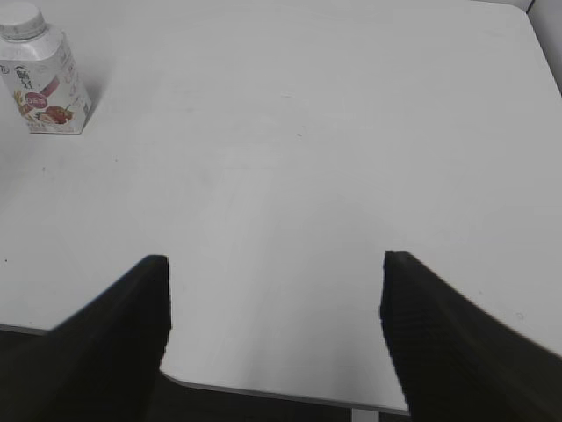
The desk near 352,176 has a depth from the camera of 45.2 centimeters.
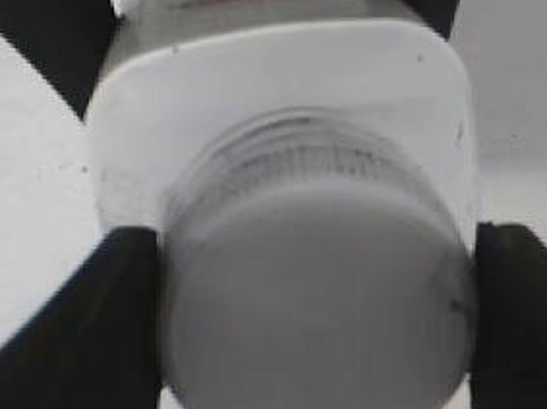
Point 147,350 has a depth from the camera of 11.2 centimeters.
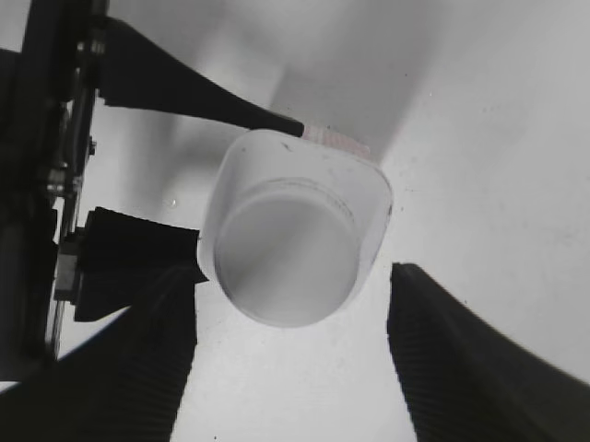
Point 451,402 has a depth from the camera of 8.1 centimeters.
